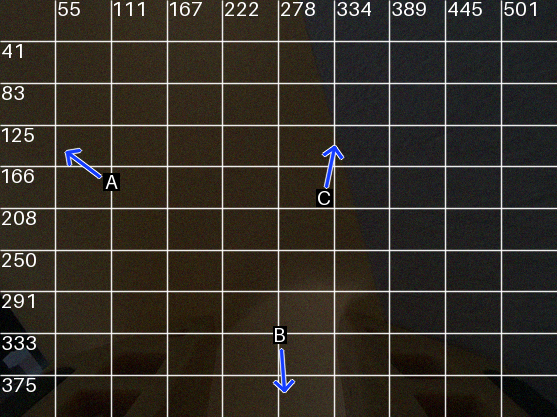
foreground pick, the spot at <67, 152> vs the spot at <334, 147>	The spot at <334, 147>
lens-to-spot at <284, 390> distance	111 millimeters
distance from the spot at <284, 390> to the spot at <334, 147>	83 millimeters
